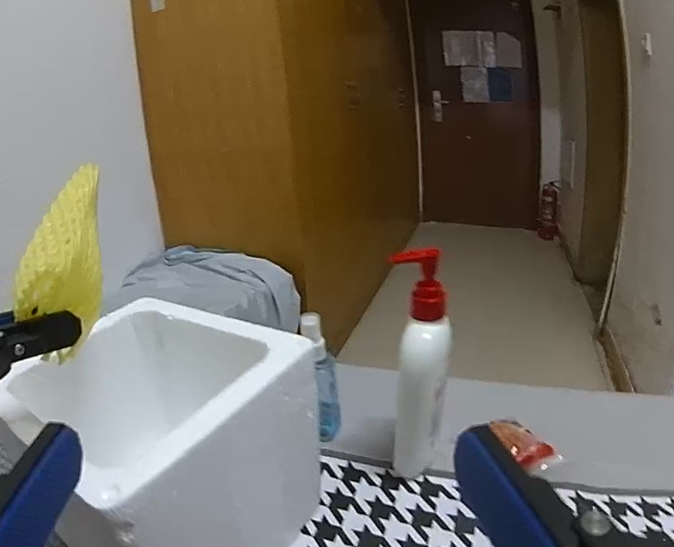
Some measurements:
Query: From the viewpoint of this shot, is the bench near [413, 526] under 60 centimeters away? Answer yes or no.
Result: Yes
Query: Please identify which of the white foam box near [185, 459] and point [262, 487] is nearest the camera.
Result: white foam box near [185, 459]
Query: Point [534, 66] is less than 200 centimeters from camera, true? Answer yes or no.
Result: No
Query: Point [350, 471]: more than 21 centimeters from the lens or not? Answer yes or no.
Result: Yes
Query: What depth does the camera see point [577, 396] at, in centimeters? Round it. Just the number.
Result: 45
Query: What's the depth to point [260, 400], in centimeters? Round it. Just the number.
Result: 24
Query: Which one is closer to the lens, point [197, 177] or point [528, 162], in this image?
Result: point [197, 177]
